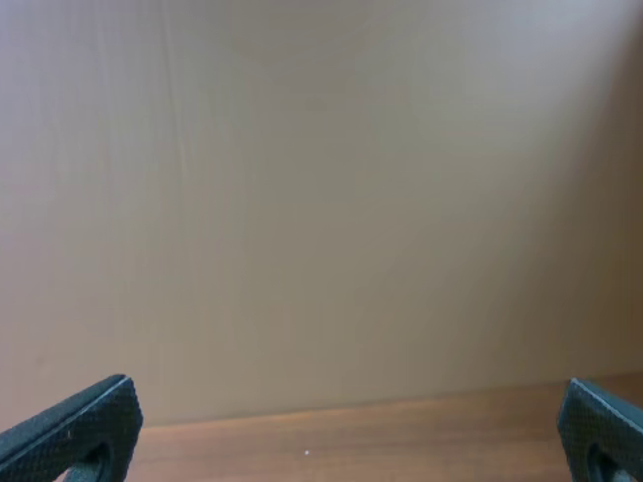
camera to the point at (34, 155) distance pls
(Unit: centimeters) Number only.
62.0

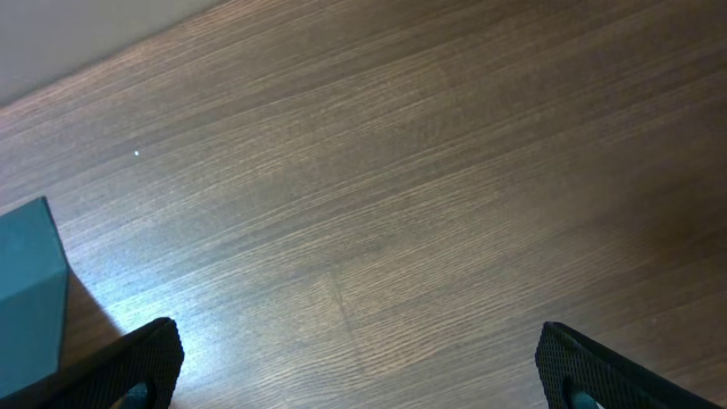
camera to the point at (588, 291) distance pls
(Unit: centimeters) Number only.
31.4

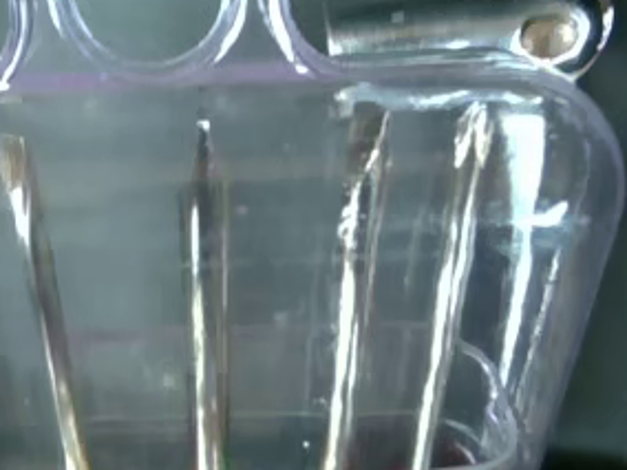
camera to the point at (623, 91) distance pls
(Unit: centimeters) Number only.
11.7

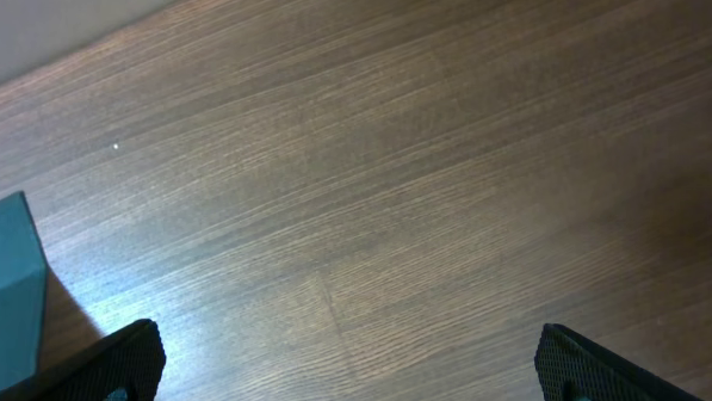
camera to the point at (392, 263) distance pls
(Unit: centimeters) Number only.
32.8

